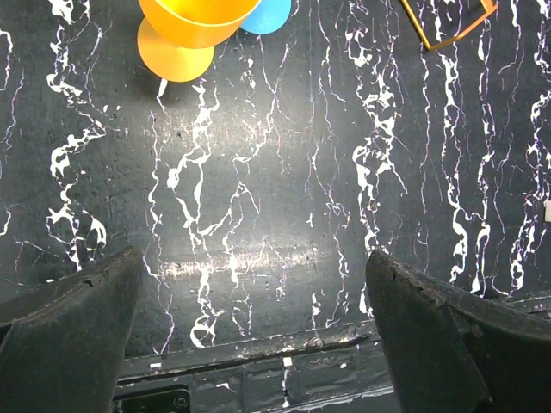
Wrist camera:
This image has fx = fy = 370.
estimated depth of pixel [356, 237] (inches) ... 18
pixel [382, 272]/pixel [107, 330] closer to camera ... pixel [107, 330]
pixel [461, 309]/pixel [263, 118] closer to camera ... pixel [461, 309]
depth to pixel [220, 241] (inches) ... 16
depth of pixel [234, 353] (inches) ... 16
